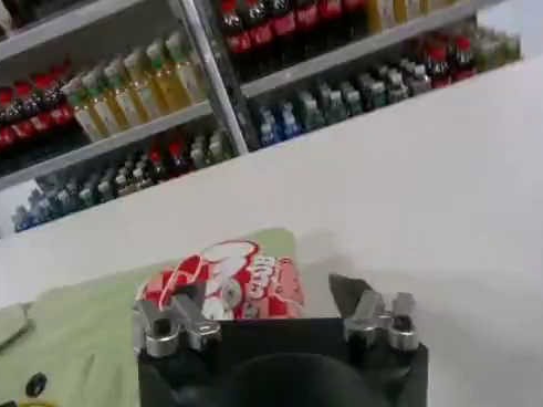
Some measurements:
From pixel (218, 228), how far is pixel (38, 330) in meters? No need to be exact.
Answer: about 0.19 metres
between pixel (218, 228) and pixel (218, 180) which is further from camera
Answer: pixel (218, 180)
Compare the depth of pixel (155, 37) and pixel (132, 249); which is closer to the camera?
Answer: pixel (132, 249)
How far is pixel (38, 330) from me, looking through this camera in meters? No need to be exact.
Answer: about 0.33 metres
